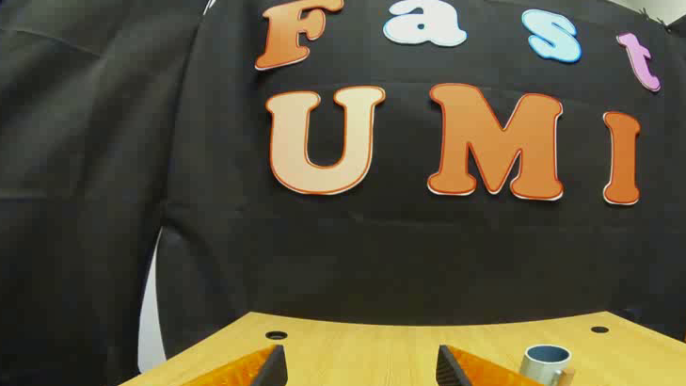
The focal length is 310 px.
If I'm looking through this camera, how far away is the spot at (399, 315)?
28 inches
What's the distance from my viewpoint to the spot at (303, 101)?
31 inches
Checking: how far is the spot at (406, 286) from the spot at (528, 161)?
19 inches
